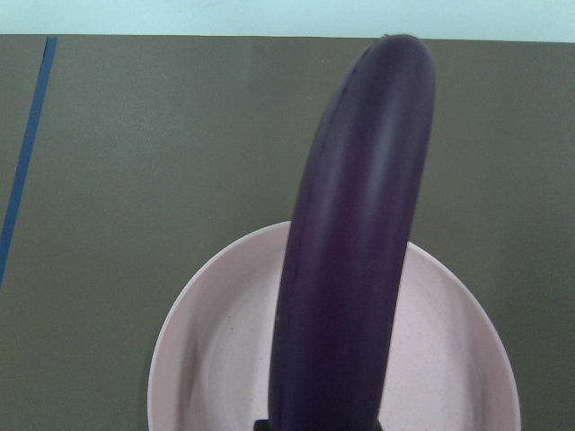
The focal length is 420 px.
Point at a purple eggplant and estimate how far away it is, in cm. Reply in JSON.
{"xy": [348, 238], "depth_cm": 8.8}
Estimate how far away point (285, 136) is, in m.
0.289
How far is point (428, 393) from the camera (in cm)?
23.9
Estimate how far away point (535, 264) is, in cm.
24.5
